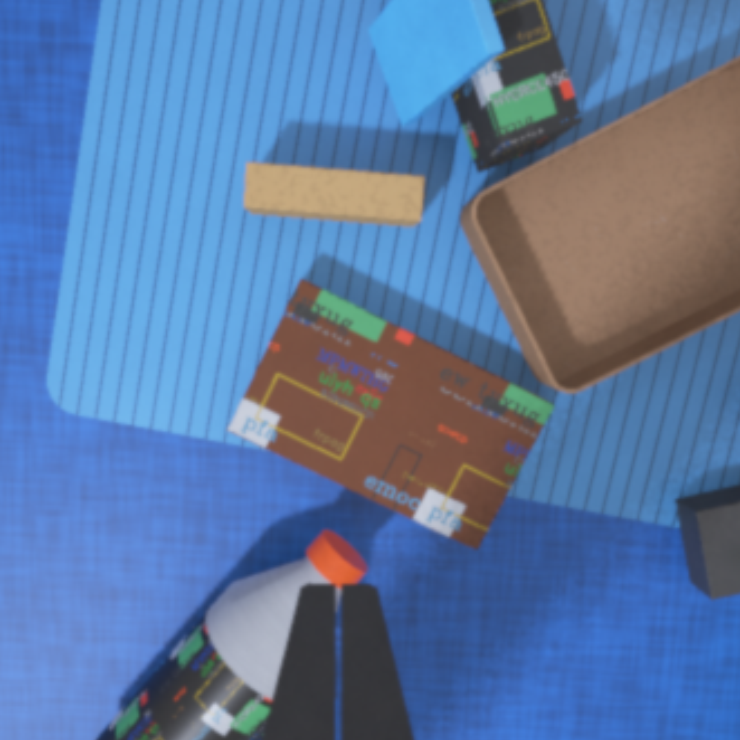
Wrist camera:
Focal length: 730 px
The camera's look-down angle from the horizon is 83°.
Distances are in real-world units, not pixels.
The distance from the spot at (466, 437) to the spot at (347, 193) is 5.3 inches.
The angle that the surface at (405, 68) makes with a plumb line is 20°.
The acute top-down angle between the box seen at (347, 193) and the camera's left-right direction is 5°.
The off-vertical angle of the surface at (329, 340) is 90°.
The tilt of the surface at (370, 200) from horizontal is 0°.
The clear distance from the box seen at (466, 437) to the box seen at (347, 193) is 1.2 inches.
